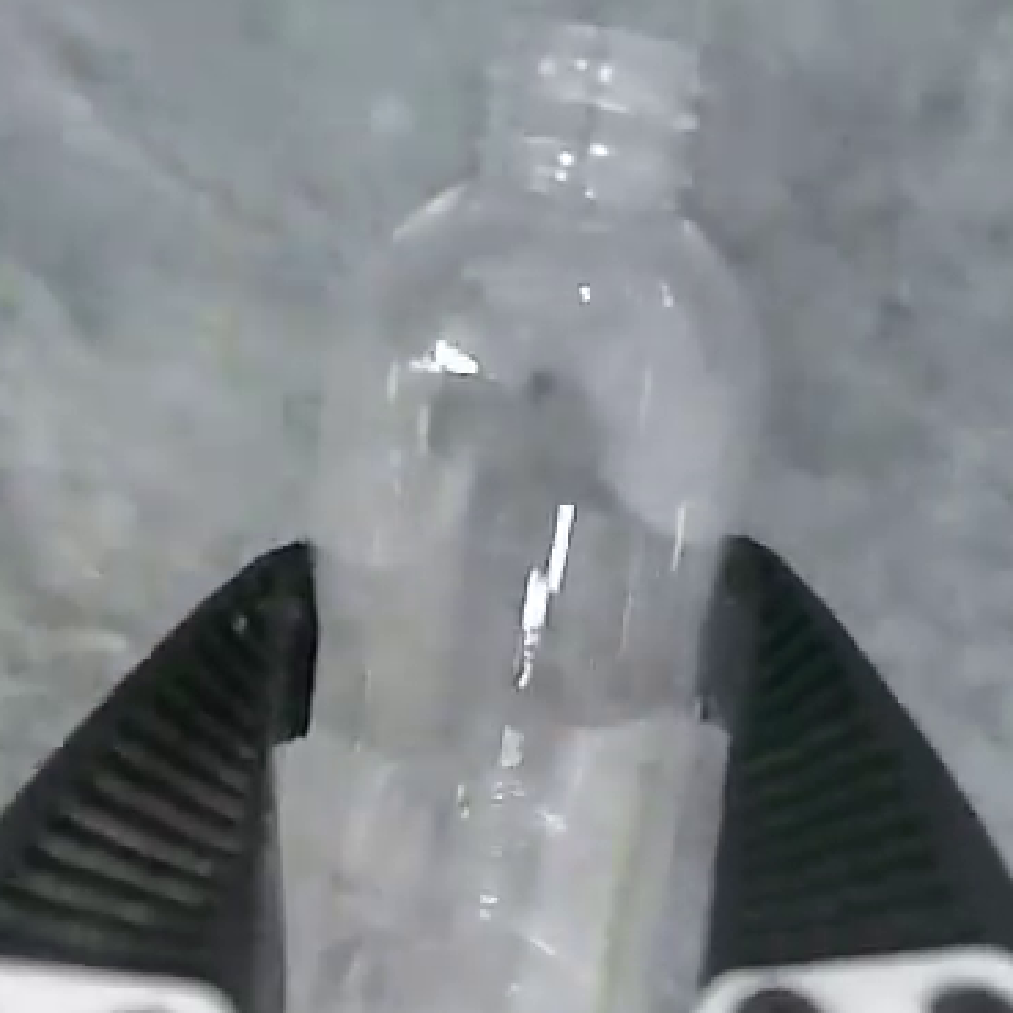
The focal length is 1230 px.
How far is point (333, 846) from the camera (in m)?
0.136
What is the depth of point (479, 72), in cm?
12.3
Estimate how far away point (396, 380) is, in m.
0.124
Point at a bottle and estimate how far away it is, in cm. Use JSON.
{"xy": [542, 407], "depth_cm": 12.5}
